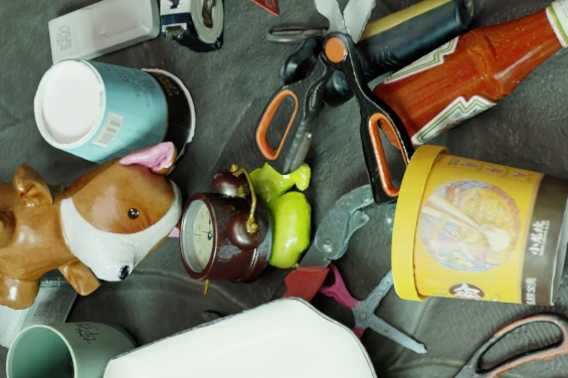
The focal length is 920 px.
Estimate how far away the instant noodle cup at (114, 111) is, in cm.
84.2
